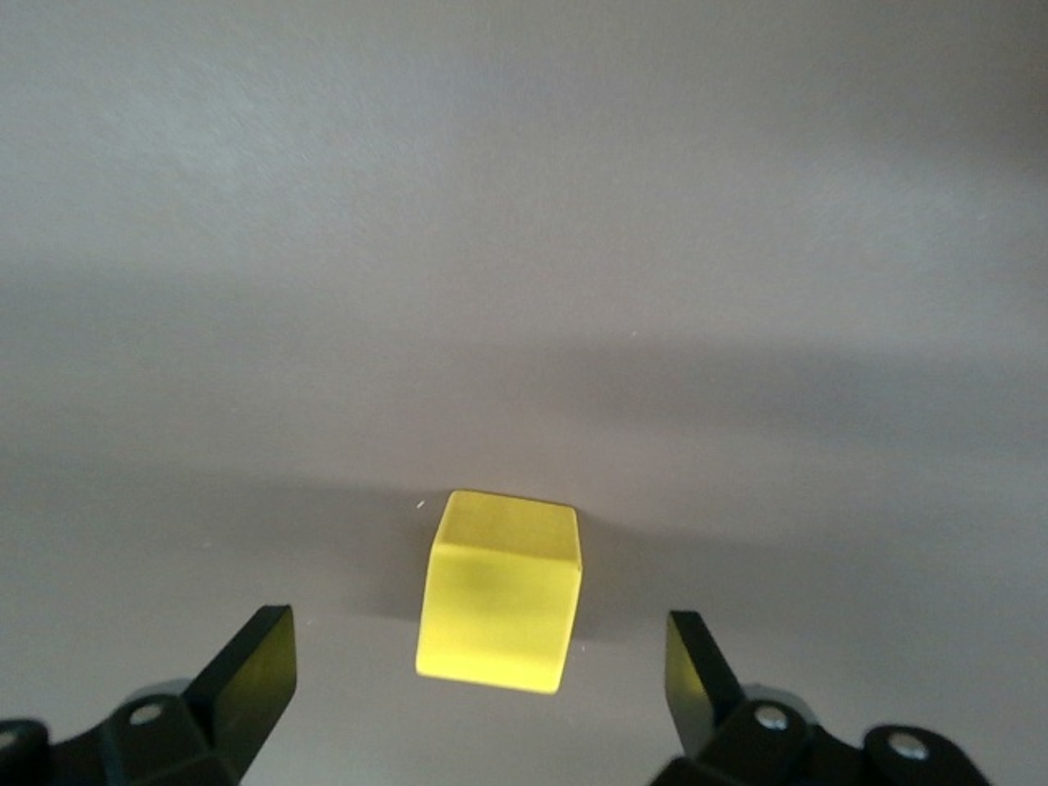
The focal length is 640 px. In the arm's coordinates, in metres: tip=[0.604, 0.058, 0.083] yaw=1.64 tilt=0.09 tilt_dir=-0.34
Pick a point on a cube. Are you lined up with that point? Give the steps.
Cube: at (501, 588)
Spot straight below the gripper: (497, 554)
Offset right in the image ≈ 0.001 m
Offset up in the image ≈ -0.011 m
Image right, in the arm's axes = (cos(yaw), sin(yaw)) = (cos(1.64), sin(1.64)) = (-0.069, 0.998)
Image up, in the arm's axes = (-sin(yaw), cos(yaw)) = (-0.998, -0.069)
Move = offset right × image right + offset up × image up = 0.001 × (-0.069, 0.998) + (-0.011) × (-0.998, -0.069) = (0.011, 0.002) m
New position = tip + move = (0.604, 0.058) + (0.011, 0.002) = (0.615, 0.060) m
Distance to move = √(0.011² + 0.002²) = 0.011 m
Lined up (within 0.02 m)? 0.011 < 0.02, so yes
